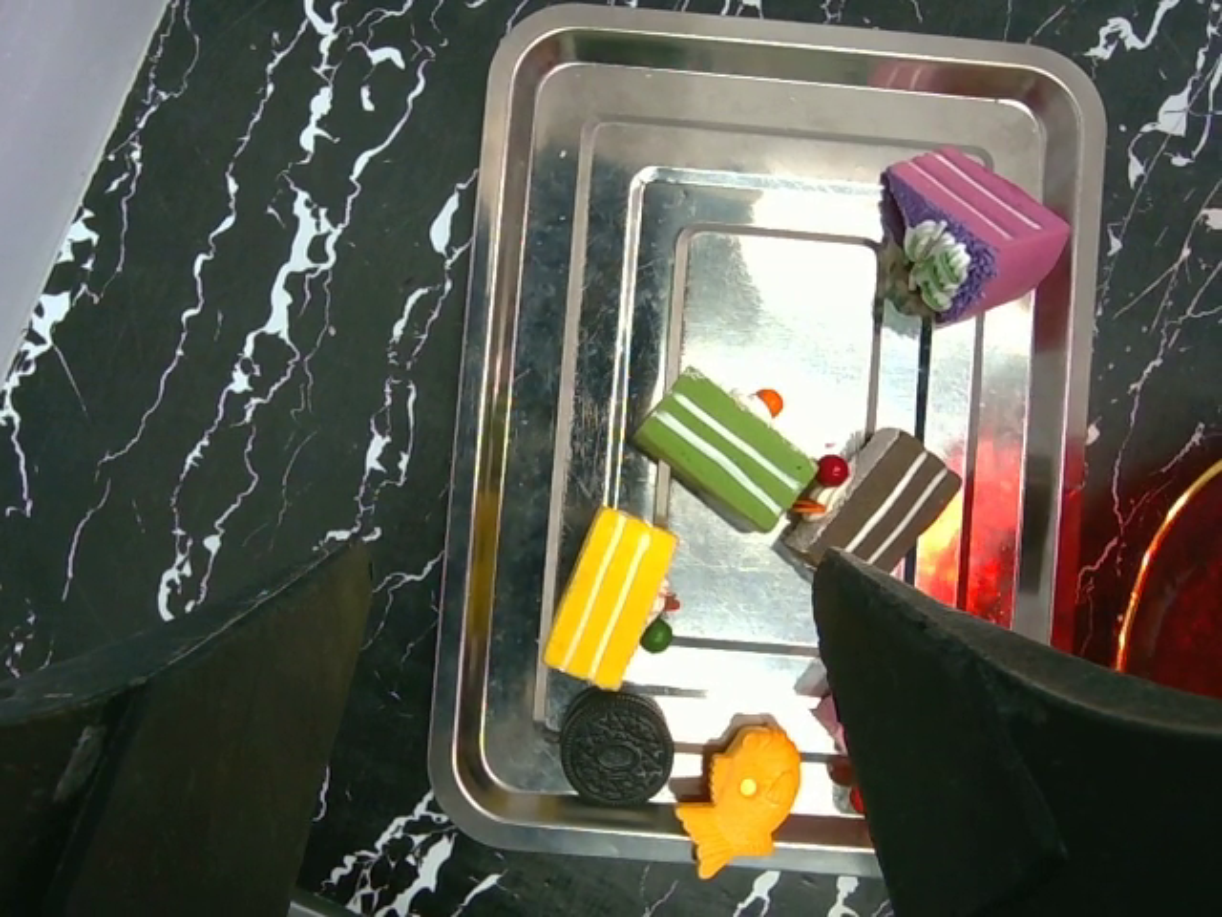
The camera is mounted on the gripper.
For the longest reach from an image edge to the pink block sweet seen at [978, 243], should the arm enter from the right or left edge? -> left
For someone standing opposite the camera and facing it, is the pink block sweet to their right or left of the yellow block seen at [621, 568]? -> left
